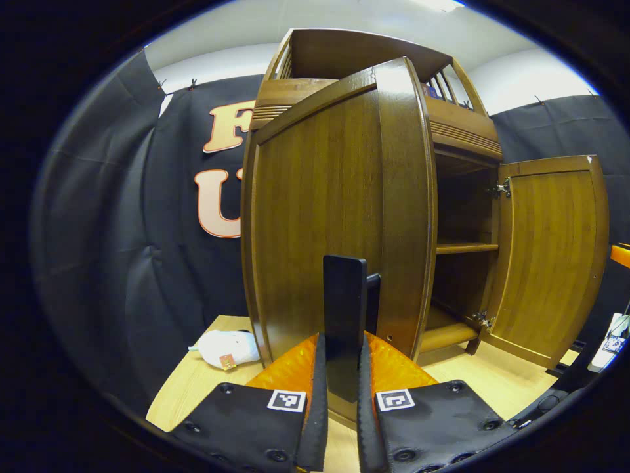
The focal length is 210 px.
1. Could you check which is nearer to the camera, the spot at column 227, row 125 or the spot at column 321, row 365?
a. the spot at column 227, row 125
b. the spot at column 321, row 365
b
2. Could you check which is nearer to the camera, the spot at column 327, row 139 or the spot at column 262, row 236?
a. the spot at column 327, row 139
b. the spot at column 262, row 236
a
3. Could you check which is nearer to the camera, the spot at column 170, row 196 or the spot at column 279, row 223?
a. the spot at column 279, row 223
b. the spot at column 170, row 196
a
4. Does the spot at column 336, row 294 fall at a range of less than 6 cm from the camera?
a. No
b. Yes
a
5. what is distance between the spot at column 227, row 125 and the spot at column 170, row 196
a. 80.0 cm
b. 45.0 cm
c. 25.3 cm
b
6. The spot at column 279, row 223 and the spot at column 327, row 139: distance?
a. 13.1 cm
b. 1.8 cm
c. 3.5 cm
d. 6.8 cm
a
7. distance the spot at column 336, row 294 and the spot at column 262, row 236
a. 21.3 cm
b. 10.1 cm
a
